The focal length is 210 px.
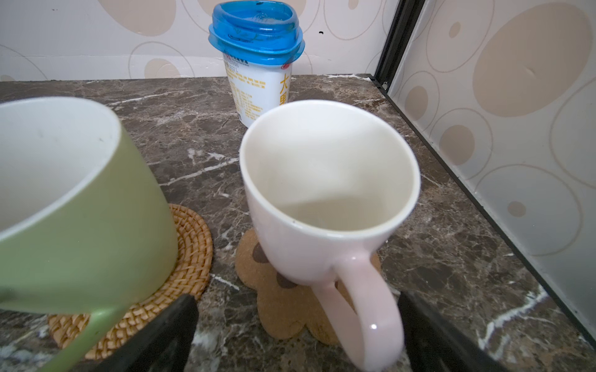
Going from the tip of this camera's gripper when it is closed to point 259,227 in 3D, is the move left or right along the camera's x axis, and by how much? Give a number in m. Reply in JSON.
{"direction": "left", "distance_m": 0.018}

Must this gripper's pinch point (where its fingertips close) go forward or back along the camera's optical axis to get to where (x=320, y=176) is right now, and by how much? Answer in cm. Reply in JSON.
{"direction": "forward", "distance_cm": 5.5}

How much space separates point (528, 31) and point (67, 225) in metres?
0.412

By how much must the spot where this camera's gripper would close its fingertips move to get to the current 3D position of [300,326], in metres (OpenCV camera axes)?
(0.002, 0.042, 0.050)

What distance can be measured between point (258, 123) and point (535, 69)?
32.1 centimetres

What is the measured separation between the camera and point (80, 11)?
0.299m

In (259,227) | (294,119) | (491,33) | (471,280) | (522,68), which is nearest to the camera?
(259,227)

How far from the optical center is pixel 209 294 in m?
0.156

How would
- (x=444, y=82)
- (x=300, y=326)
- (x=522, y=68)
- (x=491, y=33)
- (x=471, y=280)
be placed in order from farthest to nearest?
(x=444, y=82)
(x=491, y=33)
(x=522, y=68)
(x=471, y=280)
(x=300, y=326)

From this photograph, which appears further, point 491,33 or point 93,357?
point 491,33

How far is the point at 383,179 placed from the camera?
0.113 m

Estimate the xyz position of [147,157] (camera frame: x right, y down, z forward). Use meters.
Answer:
(-0.166, -0.028, 0.232)

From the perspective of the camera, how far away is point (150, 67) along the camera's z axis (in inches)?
14.29

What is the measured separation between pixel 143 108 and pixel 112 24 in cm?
15.1

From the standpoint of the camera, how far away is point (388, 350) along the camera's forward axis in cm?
6.8

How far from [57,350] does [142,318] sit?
0.049 meters

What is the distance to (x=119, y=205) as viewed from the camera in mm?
90

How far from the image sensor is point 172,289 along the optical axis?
5.91 inches

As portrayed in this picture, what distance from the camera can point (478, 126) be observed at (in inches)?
11.46

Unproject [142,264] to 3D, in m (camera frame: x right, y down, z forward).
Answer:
(-0.085, 0.041, 0.115)

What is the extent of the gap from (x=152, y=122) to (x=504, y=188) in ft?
1.511

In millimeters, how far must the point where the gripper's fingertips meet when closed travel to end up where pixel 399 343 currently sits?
42

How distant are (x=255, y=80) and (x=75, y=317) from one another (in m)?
0.220

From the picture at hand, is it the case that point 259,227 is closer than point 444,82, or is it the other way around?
point 259,227

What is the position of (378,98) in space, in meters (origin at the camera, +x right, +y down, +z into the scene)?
(0.137, -0.135, 0.350)

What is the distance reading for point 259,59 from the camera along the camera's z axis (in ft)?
0.618

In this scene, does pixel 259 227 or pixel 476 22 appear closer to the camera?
pixel 259 227
